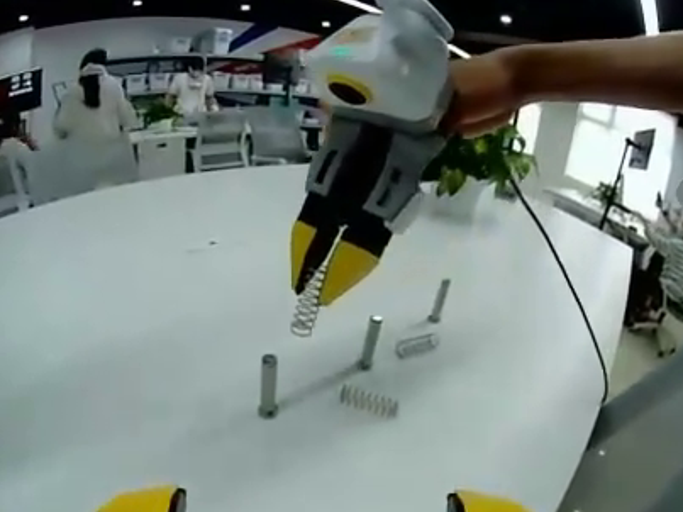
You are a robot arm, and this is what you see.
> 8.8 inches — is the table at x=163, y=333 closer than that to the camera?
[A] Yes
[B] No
[B] No
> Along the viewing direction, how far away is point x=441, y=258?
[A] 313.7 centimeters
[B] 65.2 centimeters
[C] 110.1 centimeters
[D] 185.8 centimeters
[B] 65.2 centimeters
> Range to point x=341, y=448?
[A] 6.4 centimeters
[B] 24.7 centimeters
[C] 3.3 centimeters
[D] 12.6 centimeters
[B] 24.7 centimeters
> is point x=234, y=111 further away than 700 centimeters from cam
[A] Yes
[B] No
[B] No
